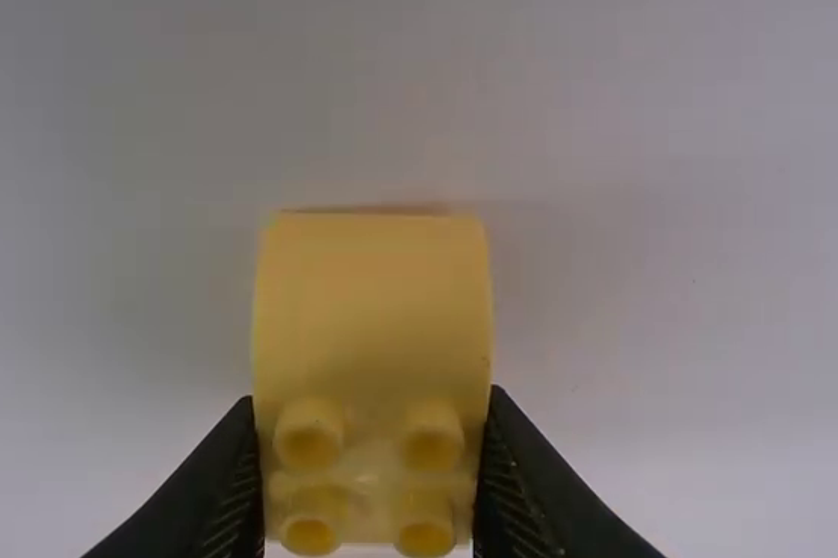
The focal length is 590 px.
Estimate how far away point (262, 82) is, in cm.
7.9
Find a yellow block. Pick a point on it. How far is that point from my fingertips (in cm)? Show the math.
Where the fingertips would meet: pixel (370, 424), depth ~ 9.5 cm
Yellow block: pixel (372, 306), depth ~ 7.9 cm
Forward = object depth - fingertip depth = 7.9 - 9.5 = -1.6 cm
Right of the fingertips ~ 0.0 cm
Down from the fingertips ~ -2.2 cm
Total distance = sqrt(forward**2 + right**2 + down**2) = sqrt((-1.6)**2 + 0.0**2 + (-2.2)**2) = 2.7 cm
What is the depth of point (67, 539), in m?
0.121
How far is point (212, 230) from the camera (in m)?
0.089
